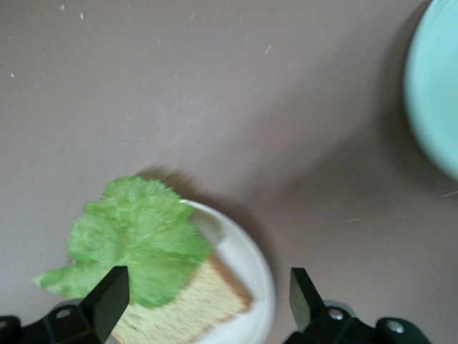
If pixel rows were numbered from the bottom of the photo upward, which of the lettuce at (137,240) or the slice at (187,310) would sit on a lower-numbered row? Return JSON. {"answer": "the slice"}
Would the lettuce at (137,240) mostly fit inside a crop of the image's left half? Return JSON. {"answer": "yes"}
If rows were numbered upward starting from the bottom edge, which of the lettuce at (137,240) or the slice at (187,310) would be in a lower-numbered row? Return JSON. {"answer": "the slice"}
